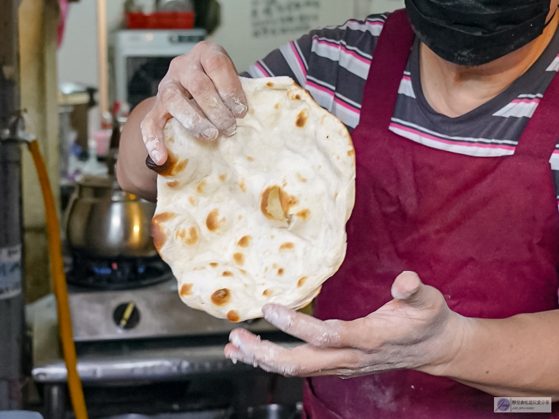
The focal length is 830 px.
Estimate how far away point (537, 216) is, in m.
1.19
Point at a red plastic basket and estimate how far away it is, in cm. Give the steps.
Location: (160, 20)
Endpoints: (126, 21), (193, 20)
Size in pixels = √((193 − 126)² + (21 − 20)²) = 67 px
True size ≈ 20.8 cm
Distance from the camera = focal length × true size / size in pixels = 830 × 20.8 / 67 = 257.7 cm
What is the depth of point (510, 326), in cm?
113.0
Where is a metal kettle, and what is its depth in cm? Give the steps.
Location: (108, 220)
Endpoints: (72, 194), (156, 252)
Size in pixels = √((156 − 72)² + (252 − 194)²) = 102 px
True size ≈ 19.4 cm
Distance from the camera = focal length × true size / size in pixels = 830 × 19.4 / 102 = 157.9 cm
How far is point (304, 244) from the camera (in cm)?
121.8
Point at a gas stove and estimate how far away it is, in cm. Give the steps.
Location: (137, 303)
Endpoints: (68, 288), (273, 330)
Size in pixels = √((273 − 68)² + (330 − 288)²) = 209 px
True size ≈ 38.5 cm
Distance from the camera = focal length × true size / size in pixels = 830 × 38.5 / 209 = 152.9 cm
